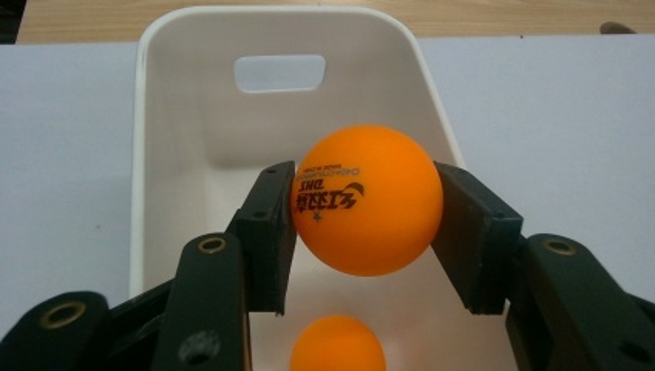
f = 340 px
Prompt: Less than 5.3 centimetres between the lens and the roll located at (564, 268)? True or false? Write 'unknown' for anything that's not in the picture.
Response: unknown

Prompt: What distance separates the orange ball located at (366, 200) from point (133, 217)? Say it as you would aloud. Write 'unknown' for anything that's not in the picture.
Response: six centimetres

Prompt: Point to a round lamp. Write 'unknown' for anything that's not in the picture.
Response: unknown

